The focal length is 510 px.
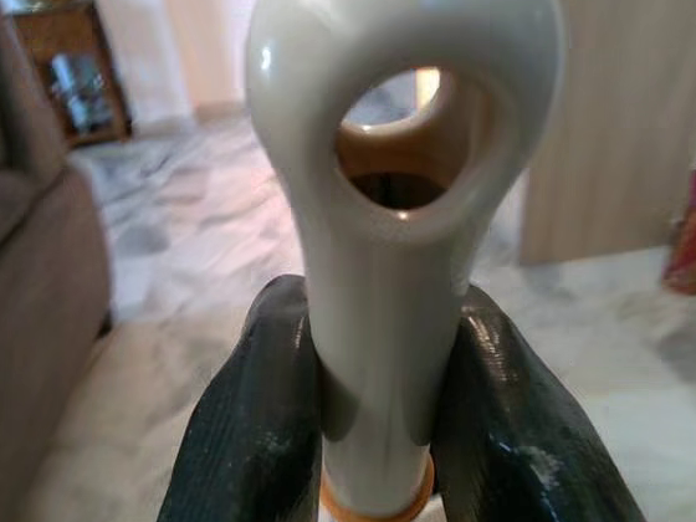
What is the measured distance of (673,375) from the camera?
102.0 cm

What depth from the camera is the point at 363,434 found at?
0.080 m

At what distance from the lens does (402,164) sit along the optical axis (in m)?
0.064

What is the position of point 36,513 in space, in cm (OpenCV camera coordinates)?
(-55.1, 44.8, 87.8)

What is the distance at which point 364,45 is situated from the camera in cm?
6.1

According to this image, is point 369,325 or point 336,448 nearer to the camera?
point 369,325

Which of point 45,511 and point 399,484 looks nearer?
point 399,484

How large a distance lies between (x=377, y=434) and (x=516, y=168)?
4.5cm

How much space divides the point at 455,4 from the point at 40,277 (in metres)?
1.013

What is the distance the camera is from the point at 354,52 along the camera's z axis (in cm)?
6.1

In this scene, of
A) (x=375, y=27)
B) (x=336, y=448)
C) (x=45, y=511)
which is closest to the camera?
(x=375, y=27)

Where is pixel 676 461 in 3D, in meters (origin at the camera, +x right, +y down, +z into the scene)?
(0.561, 0.343, 0.872)

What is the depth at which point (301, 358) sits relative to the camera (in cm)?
7.0

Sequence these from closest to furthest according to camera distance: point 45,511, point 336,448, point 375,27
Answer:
1. point 375,27
2. point 336,448
3. point 45,511

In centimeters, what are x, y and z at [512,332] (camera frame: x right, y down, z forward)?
(2.5, 1.1, 7.8)

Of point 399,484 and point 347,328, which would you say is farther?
point 399,484

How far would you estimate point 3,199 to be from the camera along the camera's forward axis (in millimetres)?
854

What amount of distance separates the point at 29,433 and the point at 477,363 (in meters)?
0.990

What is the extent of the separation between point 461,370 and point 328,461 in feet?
0.112

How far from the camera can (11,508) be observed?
0.804 metres

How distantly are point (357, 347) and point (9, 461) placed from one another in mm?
964

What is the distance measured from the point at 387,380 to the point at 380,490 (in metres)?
0.032

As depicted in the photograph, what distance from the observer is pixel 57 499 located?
2.949 ft
